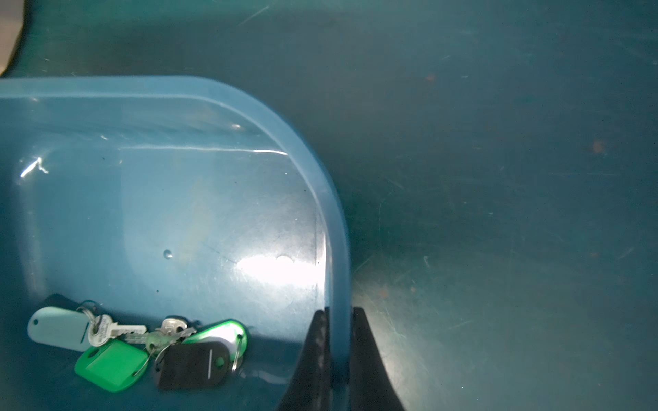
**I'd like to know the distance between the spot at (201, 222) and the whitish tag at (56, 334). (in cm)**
11.8cm

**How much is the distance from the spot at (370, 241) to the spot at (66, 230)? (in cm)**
20.7cm

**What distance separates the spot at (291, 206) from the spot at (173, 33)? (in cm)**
15.0cm

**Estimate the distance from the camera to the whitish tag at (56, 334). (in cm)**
14.9cm

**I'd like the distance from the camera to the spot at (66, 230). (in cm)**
15.8cm

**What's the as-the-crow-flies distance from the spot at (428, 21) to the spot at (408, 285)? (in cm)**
15.0cm

